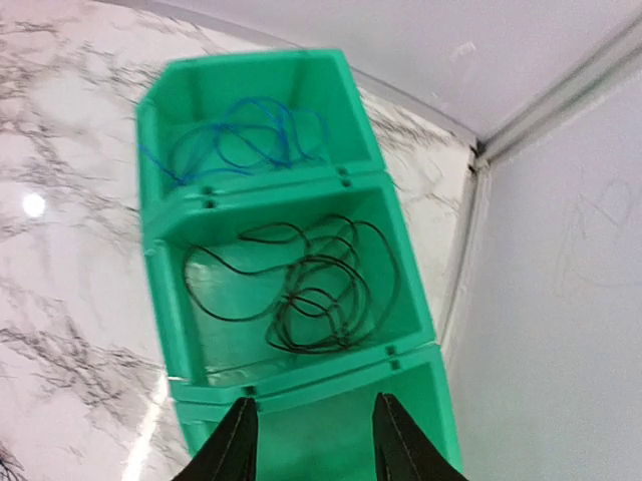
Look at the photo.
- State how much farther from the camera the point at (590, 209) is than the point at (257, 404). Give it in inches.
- ~1.8in
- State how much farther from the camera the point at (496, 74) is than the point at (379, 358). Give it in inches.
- ~4.1in
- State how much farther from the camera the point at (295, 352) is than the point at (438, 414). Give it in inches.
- ~2.4in
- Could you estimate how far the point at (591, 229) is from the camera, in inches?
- ~8.5in
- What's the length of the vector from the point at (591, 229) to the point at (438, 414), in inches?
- ~7.4in
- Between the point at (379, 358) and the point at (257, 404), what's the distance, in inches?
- ~3.1in
